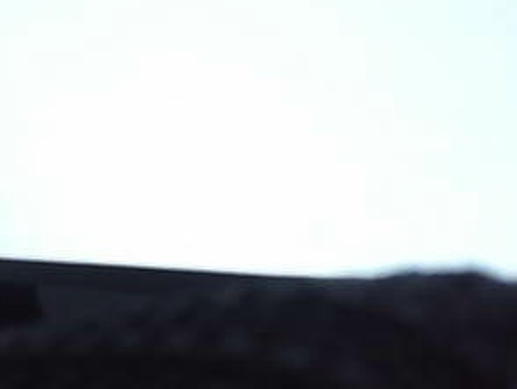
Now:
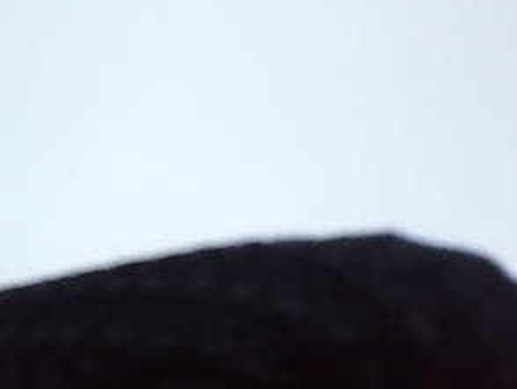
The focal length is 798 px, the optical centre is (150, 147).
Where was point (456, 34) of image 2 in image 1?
out of view
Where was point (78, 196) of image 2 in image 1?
[159, 44]
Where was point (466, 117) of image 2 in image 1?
out of view
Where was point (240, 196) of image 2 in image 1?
[314, 28]
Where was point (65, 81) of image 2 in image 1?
out of view
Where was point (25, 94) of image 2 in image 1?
out of view
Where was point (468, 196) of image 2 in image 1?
out of view
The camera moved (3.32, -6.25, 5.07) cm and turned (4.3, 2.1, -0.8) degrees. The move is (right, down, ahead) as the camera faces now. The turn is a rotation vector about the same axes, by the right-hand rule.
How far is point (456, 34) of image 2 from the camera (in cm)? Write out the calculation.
Same point in image 1: out of view, so can't triangulate
Estimated depth ~ 48.3 cm
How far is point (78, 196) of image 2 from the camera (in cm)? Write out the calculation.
Same point in image 1: (159, 44)
Lens distortion: small
Corrected for the turn = (159, 44) rotated by (-4.3, -2.1, 0.8) degrees = (131, 104)
Disparity in y = 104 - 196 = -92 px
Pixels from centre = 104 - 147 = -43 px
Depth = (focal length * move down - pixels from centre * move ahead) / disparity = (798 * (-6.25) - (-43) * 5.07) / (-92) = (-4987.5 - (-218.01)) / (-92) = -4769.49 / (-92) = 51.8 cm
